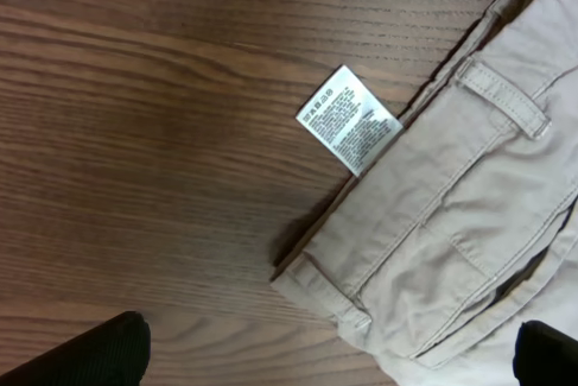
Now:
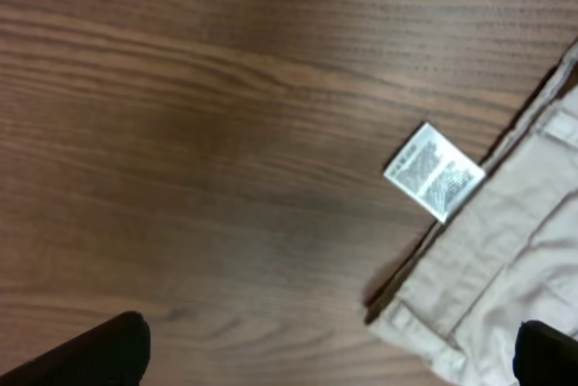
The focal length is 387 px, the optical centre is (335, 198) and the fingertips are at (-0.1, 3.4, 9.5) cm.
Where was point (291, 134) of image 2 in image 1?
[250, 128]
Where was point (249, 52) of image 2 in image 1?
[204, 43]
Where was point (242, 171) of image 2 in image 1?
[200, 167]
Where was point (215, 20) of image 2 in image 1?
[165, 9]
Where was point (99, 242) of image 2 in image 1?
[51, 246]
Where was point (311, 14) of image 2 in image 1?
[266, 3]
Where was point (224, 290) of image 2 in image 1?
[189, 290]
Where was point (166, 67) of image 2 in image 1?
[115, 59]
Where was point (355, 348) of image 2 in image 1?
[324, 344]
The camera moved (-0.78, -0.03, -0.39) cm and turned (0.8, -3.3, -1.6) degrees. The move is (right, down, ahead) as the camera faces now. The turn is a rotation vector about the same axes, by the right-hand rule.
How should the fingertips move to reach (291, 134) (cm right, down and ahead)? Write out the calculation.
Same point in image 1: (250, 128)
Lens distortion: small
Without the rotation = (250, 128) rotated by (-0.8, 3.3, 1.6) degrees = (275, 132)
Parallax in x = 275 - 291 = -16 px
Pixels from centre = 275 - 335 = -60 px
Depth = (focal length * move right - pixels from centre * move ahead) / parallax = (387 * (-0.78) - (-60) * (-0.39)) / (-16) = (-301.86 - 23.4) / (-16) = -325.26 / (-16) = 20.3 cm
Right of the camera = (x - centre x) * depth / focal length = (291 - 335) * 20.3 / 387 = -2.3 cm
Down from the camera = (y - centre y) * depth / focal length = (134 - 198) * 20.3 / 387 = -3.4 cm
From the fingertips = (right, down, depth) - fingertips = (-2.3, -3.4, 20.3) - (-0.1, 3.4, 9.5) = (-2.2, -6.8, 10.8) cm
Is that point where the fingertips would close? no
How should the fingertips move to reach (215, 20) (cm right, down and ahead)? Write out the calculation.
Same point in image 1: (165, 9)
Lens distortion: small
Without the rotation = (165, 9) rotated by (-0.8, 3.3, 1.6) degrees = (197, 16)
Parallax in x = 197 - 215 = -18 px
Pixels from centre = 197 - 335 = -138 px
Depth = (focal length * move right - pixels from centre * move ahead) / parallax = (387 * (-0.78) - (-138) * (-0.39)) / (-18) = (-301.86 - 53.82) / (-18) = -355.68 / (-18) = 19.8 cm
Right of the camera = (x - centre x) * depth / focal length = (215 - 335) * 19.8 / 387 = -6.1 cm
Down from the camera = (y - centre y) * depth / focal length = (20 - 198) * 19.8 / 387 = -9.1 cm
From the fingertips = (right, down, depth) - fingertips = (-6.1, -9.1, 19.8) - (-0.1, 3.4, 9.5) = (-6.0, -12.5, 10.3) cm
Is that point where the fingertips would close? no
